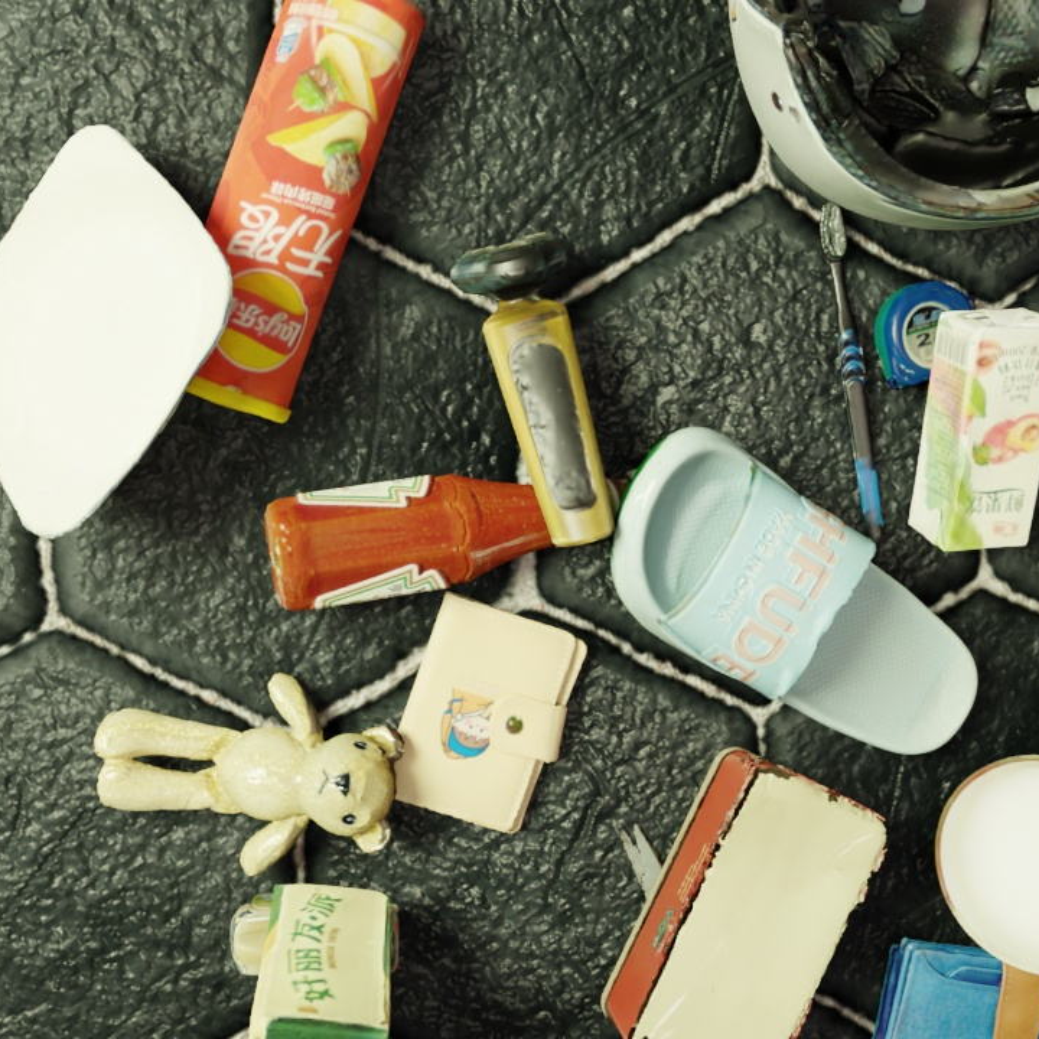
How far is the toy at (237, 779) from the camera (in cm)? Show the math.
Edge pixels: (99, 799), (403, 742)
Physical size ≈ 15.9 cm
Apparent size = √((403 − 99)² + (799 − 742)²) = 309 px
Focal length ≈ 1320 px
Depth = focal length × physical size / apparent size = 1320 × 15.9 / 309 = 67.9 cm
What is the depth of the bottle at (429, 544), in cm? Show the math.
Edge pixels: (269, 556), (544, 518)
Physical size ≈ 14.3 cm
Apparent size = √((544 − 269)² + (556 − 518)²) = 278 px
Depth = focal length × physical size / apparent size = 1320 × 14.3 / 278 = 67.9 cm
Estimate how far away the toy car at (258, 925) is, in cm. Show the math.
Edge pixels: (229, 936), (399, 929)
Physical size ≈ 9.1 cm
Apparent size = √((399 − 229)² + (936 − 929)²) = 170 px
Depth = focal length × physical size / apparent size = 1320 × 9.1 / 170 = 70.7 cm
